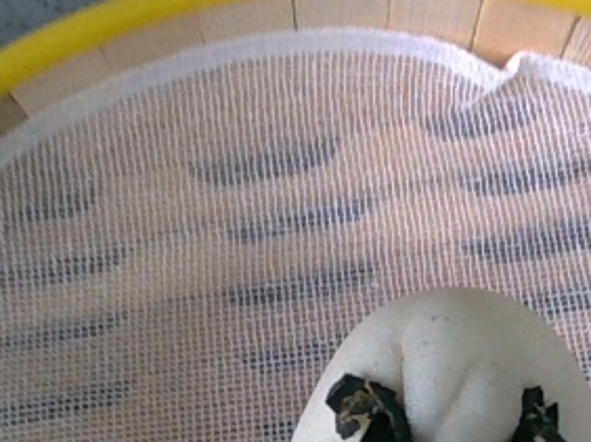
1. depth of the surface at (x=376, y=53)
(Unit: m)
0.162
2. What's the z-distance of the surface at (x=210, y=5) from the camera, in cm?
14.8
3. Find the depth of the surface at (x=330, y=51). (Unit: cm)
16.1
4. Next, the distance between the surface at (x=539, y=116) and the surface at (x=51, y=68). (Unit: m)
0.091
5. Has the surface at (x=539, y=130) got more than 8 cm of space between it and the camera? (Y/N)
Y
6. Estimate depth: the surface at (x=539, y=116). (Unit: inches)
6.4
